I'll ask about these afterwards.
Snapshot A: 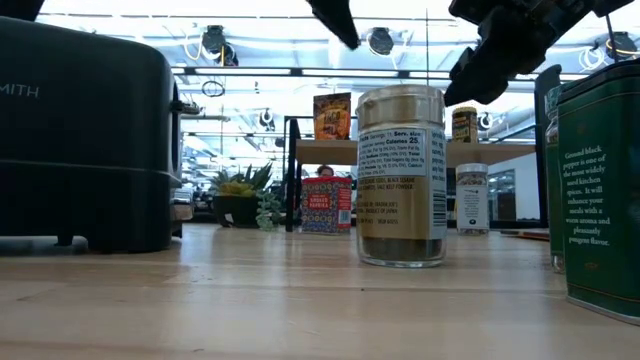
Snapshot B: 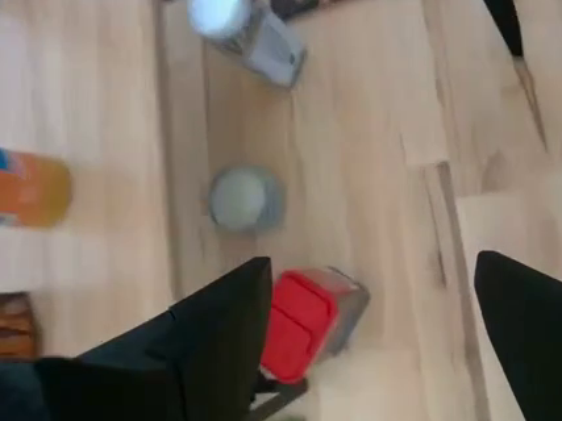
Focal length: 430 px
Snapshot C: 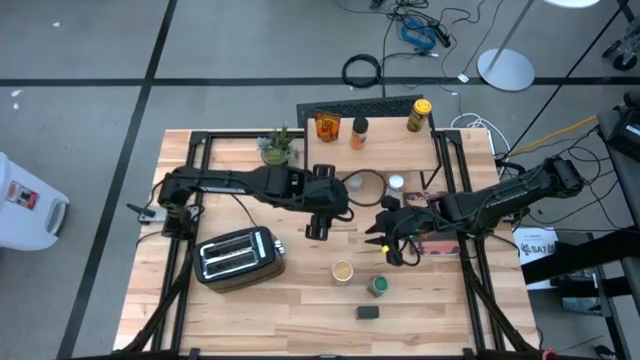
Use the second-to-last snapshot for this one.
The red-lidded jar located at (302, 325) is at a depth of 0.274 m.
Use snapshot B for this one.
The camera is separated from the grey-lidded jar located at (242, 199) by 0.360 m.
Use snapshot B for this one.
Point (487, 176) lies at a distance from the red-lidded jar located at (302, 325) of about 0.174 m.
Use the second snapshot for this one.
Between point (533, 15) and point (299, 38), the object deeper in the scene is point (299, 38).
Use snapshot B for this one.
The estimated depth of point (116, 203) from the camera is 0.267 m.
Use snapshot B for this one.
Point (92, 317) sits 0.266 m from the camera.
